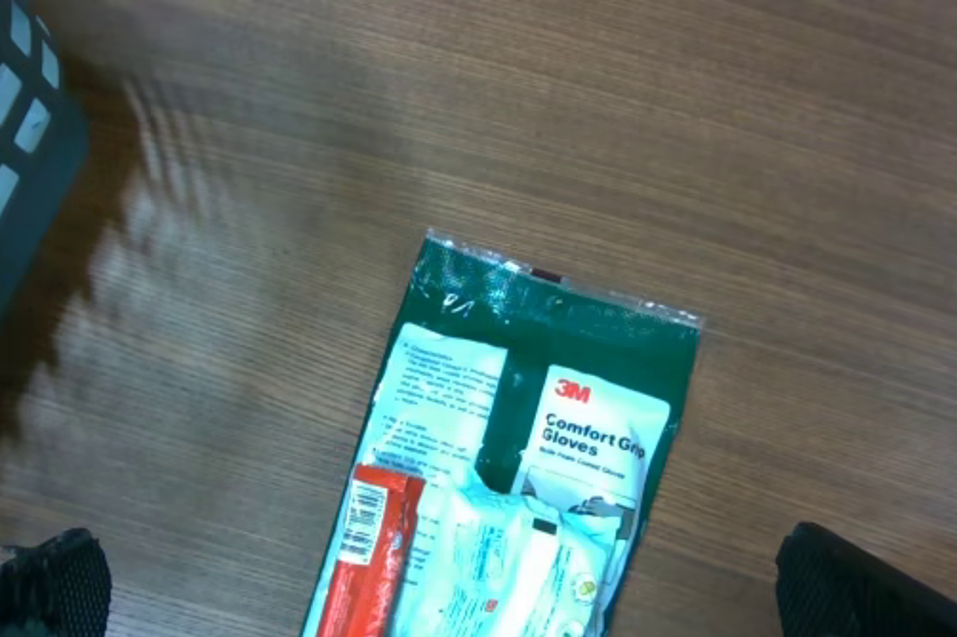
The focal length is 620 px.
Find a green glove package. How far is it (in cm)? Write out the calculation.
Location: (525, 410)
Edges: (358, 445), (642, 534)
Span in pixels = √((642 - 358)² + (534 - 445)²) = 298 px
Physical span ≈ 13.7 cm
Depth = focal length × physical span / span in pixels = 620 × 13.7 / 298 = 28.5 cm
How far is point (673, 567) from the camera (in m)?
0.285
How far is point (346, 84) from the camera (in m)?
0.324
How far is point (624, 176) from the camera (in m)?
0.320
